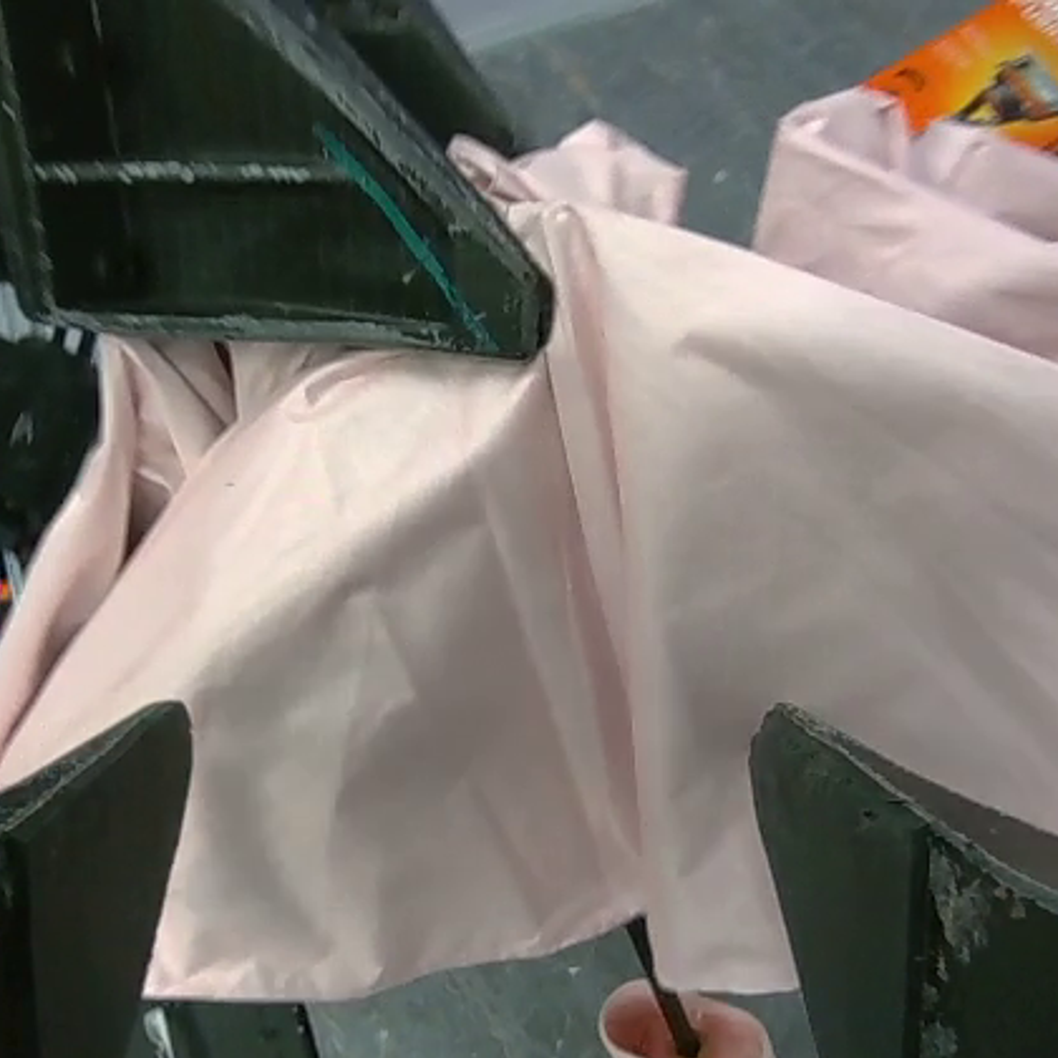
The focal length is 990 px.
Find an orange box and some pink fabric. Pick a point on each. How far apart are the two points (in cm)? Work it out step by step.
Orange box: at (1031, 69), depth: about 58.3 cm
Pink fabric: at (477, 618), depth: about 15.5 cm
Difference in the image plane: about 46.1 cm
Depth difference = 58.3 - 15.5 = 42.8 cm
Straight-line distance = sqrt(difference in the image plane^2 + depth difference^2) = sqrt(46.1^2 + 42.8^2) = 62.9 cm
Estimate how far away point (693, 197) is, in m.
0.597
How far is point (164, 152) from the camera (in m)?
0.154
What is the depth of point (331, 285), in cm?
15.1
